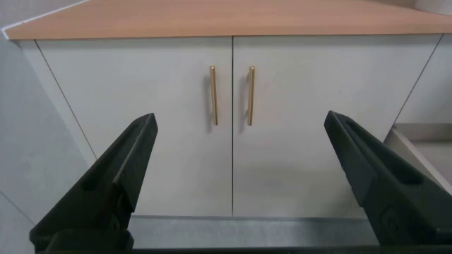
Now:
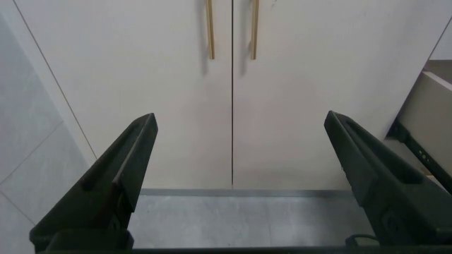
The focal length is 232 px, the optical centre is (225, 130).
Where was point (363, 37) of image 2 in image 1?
[340, 107]
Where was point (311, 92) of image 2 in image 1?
[299, 144]
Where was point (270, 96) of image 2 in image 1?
[264, 147]
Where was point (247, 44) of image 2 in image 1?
[245, 111]
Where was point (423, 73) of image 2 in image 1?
[392, 129]
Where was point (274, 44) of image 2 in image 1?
[267, 111]
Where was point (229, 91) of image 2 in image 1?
[229, 144]
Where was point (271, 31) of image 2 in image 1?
[264, 102]
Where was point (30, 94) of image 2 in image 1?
[63, 148]
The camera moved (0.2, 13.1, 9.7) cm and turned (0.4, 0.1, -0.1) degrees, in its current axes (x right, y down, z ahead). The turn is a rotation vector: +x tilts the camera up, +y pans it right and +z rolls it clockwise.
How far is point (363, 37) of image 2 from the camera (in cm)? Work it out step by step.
Same point in image 1: (340, 107)
Lens distortion: small
Without the rotation = (340, 107) rotated by (-0.4, -0.1, 0.1) degrees = (339, 109)
Parallax in y = 109 − 37 = 72 px
Pixels from centre = 109 − 130 = -21 px
Depth = (focal length × move down − pixels from centre × move ahead) ÷ parallax = (232 × 13.1 − (-21) × 9.7) ÷ 72 = (3039.2 − (-203.7)) ÷ 72 = 3242.9 ÷ 72 = 45.0 cm
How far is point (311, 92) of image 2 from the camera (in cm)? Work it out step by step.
Same point in image 1: (299, 144)
Lens distortion: small
Without the rotation = (299, 144) rotated by (-0.4, -0.1, 0.1) degrees = (299, 146)
Parallax in y = 146 − 92 = 54 px
Pixels from centre = 146 − 130 = 16 px
Depth = (focal length × move down − pixels from centre × move ahead) ÷ parallax = (232 × 13.1 − 16 × 9.7) ÷ 54 = (3039.2 − 155.2) ÷ 54 = 2884 ÷ 54 = 53.4 cm
